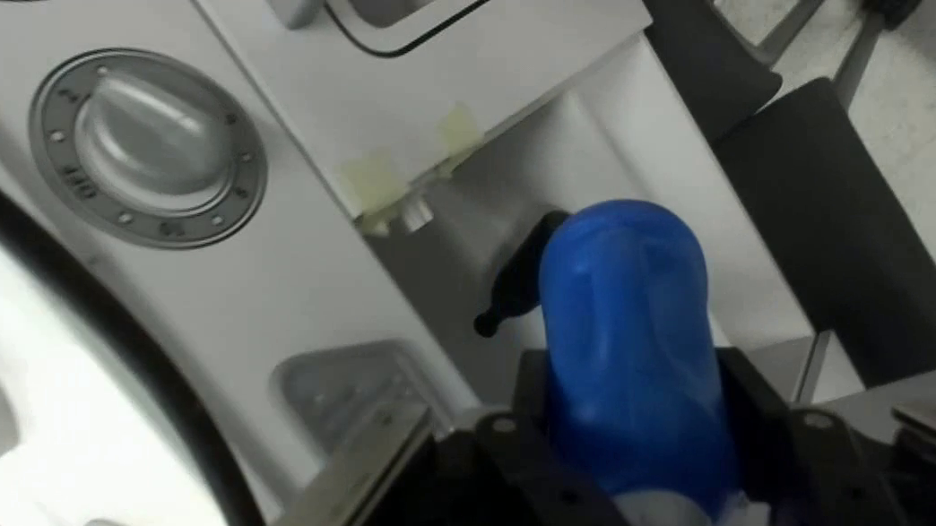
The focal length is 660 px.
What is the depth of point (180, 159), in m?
0.174
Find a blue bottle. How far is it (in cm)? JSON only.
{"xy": [637, 415], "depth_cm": 13.3}
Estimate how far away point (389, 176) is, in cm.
23.2
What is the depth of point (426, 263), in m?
0.465
